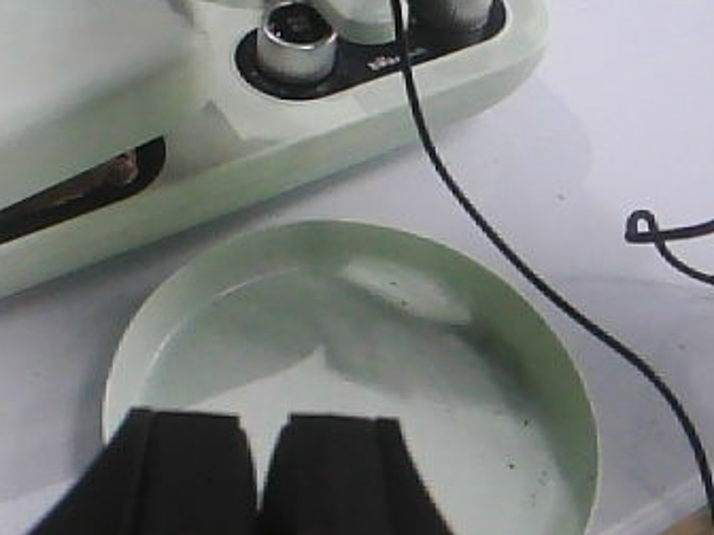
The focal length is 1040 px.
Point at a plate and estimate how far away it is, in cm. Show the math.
Pixel: (345, 319)
Edge pixels: (158, 289), (596, 481)
Span in pixels = sqrt((596 - 158)**2 + (481 - 289)**2) = 478 px
Physical span ~ 18.1 cm
Distance = focal length * physical span / span in pixels = 1040 * 18.1 / 478 = 39.4 cm
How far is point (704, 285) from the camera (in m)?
0.468
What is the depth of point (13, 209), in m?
0.382
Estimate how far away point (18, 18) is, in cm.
37.0
